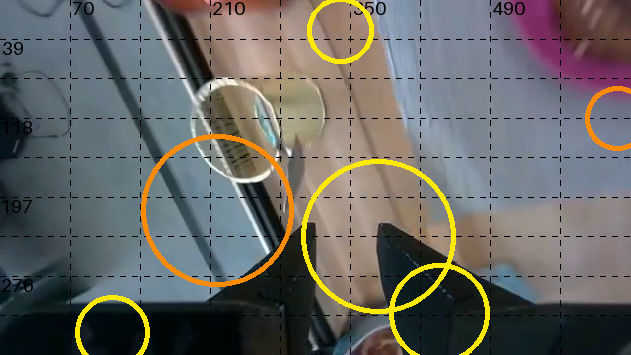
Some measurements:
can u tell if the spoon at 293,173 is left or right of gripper Left.
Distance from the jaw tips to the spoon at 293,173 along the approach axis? Approx. 24.5 cm.
